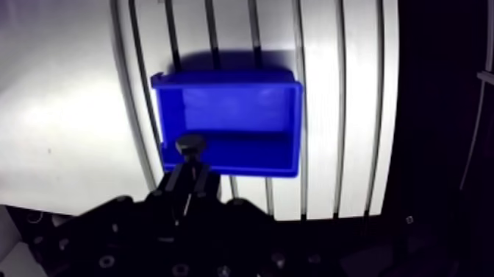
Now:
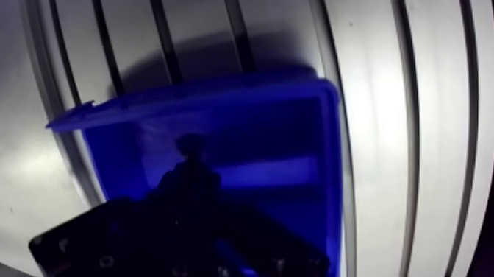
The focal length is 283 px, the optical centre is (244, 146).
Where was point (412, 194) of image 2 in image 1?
[342, 145]
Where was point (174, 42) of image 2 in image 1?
[219, 45]
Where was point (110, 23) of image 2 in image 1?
[178, 26]
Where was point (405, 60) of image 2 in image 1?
[341, 71]
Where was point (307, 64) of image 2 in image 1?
[289, 69]
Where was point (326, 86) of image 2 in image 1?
[298, 85]
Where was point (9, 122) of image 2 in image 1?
[72, 78]
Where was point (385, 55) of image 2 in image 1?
[330, 68]
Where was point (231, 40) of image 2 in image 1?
[251, 49]
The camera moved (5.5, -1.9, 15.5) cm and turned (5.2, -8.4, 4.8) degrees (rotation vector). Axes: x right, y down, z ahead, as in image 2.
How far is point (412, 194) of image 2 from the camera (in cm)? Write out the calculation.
Same point in image 1: (342, 145)
Lens distortion: too large to triangulate
Depth ≈ 18.5 cm
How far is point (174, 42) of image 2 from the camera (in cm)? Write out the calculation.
Same point in image 1: (219, 45)
Lens distortion: too large to triangulate
Depth ≈ 17.3 cm
